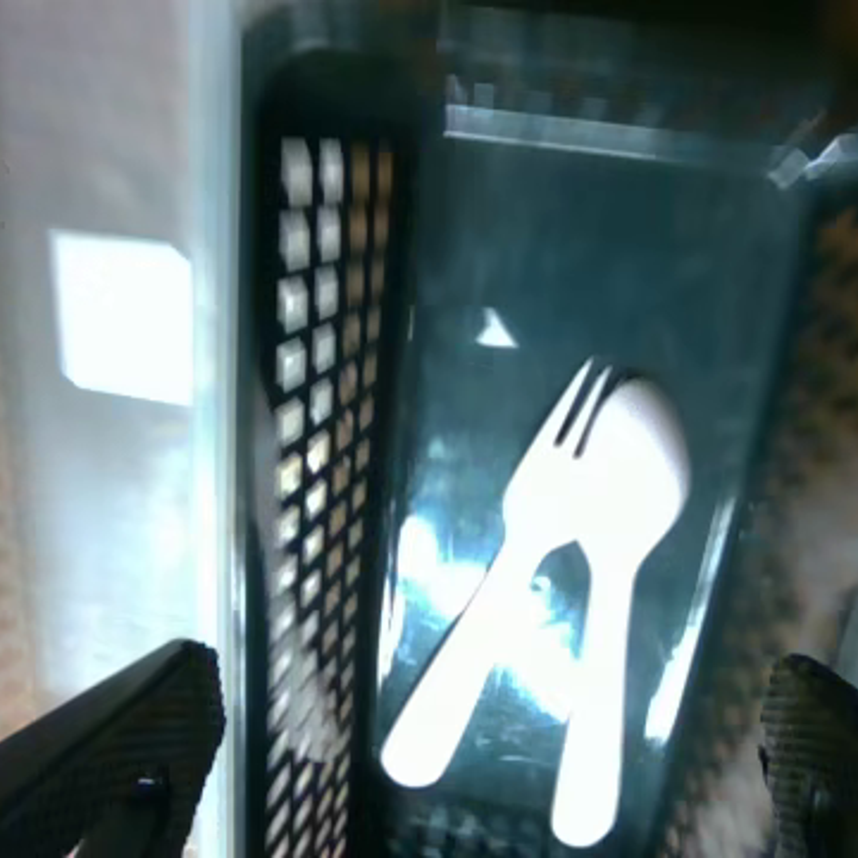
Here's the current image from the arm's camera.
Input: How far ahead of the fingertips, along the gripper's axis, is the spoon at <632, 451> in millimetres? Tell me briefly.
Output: Roughly 125 mm ahead of the tips.
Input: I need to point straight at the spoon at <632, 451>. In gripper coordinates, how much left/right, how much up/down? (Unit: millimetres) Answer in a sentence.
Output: It's 41 mm right and 27 mm down.
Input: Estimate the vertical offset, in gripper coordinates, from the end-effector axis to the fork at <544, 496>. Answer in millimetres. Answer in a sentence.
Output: Shift 42 mm down.
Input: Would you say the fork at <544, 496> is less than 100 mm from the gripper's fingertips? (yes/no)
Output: No.
